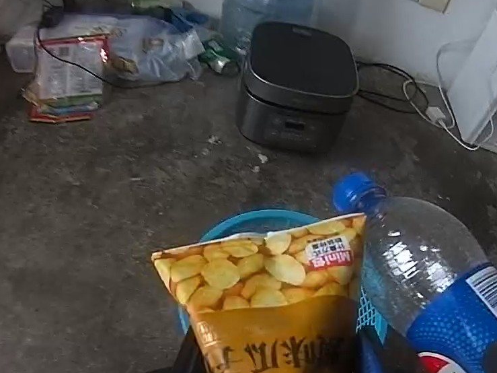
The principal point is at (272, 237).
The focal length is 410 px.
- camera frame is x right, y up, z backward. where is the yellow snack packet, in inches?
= -0.1, -0.7, -4.4
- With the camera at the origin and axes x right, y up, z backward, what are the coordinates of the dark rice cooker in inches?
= 1.8, 12.6, -30.4
